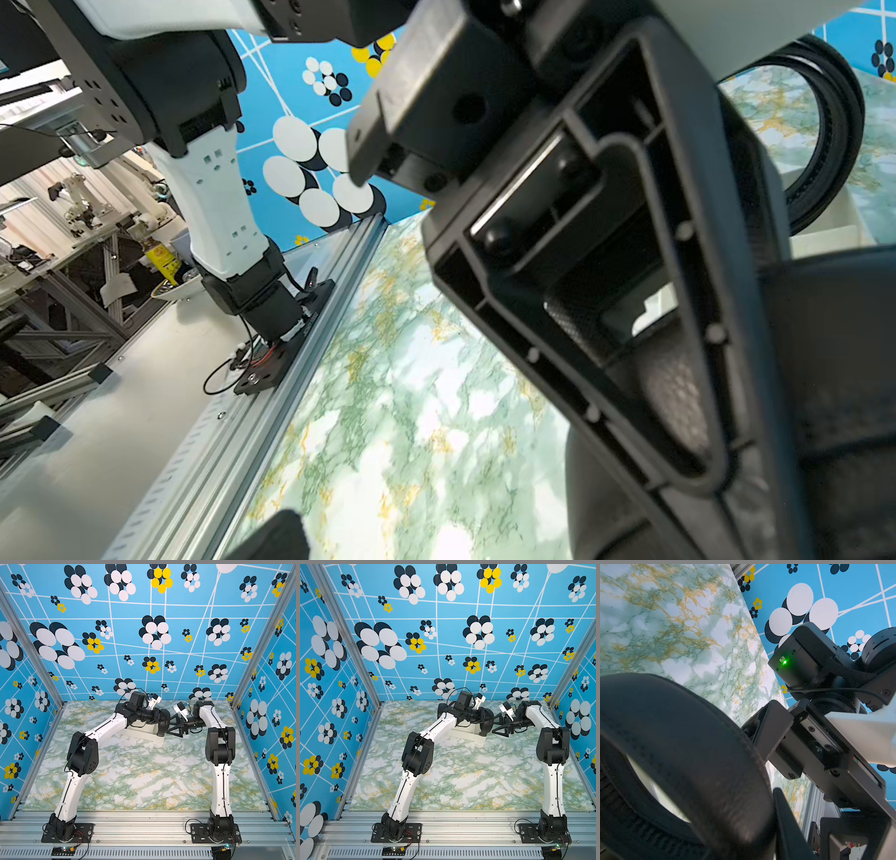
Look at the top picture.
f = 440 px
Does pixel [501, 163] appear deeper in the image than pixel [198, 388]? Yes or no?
no

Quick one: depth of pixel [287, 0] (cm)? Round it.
about 19 cm

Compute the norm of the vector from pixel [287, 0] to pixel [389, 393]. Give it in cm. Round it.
about 31 cm

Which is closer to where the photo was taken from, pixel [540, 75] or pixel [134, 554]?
pixel [540, 75]

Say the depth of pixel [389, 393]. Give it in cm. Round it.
about 42 cm

